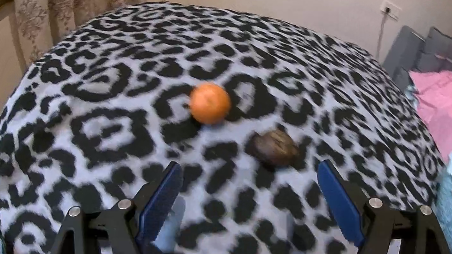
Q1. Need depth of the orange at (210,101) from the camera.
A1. ~18.0 cm

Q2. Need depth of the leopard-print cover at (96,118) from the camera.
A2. ~15.8 cm

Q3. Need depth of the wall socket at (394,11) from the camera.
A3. ~95.7 cm

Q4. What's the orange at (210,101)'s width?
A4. ~4.0 cm

